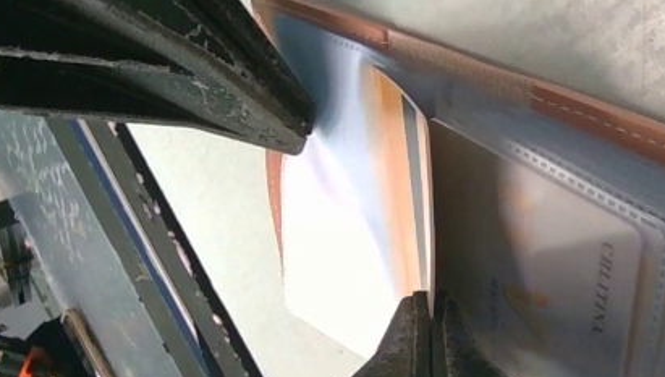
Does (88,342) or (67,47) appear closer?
(67,47)

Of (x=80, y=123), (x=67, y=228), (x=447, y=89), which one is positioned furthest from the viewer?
(x=67, y=228)

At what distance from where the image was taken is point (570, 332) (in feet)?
0.379

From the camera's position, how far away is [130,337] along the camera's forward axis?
54.9cm

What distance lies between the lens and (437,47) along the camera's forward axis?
14.5 centimetres

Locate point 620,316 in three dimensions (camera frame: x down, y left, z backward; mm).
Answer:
(20, -45, -103)

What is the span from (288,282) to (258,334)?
98mm

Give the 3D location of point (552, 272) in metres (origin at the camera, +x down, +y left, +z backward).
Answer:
(0.014, -0.038, -0.115)

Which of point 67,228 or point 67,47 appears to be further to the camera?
point 67,228

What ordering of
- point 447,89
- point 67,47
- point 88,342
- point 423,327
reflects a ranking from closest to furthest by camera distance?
point 423,327, point 447,89, point 67,47, point 88,342

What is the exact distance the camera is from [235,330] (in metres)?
0.341

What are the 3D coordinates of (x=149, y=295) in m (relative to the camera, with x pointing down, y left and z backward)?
(0.064, 0.107, -0.435)

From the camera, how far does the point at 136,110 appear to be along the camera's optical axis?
18.7cm

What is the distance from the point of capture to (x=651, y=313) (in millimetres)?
98

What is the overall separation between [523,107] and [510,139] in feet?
0.042

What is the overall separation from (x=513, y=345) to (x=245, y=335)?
0.219 metres

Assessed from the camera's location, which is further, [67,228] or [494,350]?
[67,228]

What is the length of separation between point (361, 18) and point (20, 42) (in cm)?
7.4

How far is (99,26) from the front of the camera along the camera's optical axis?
0.166 meters

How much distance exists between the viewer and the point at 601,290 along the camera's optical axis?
0.106 m

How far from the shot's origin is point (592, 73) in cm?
11.5

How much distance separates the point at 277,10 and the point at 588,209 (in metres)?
0.114

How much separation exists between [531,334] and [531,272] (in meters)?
0.013
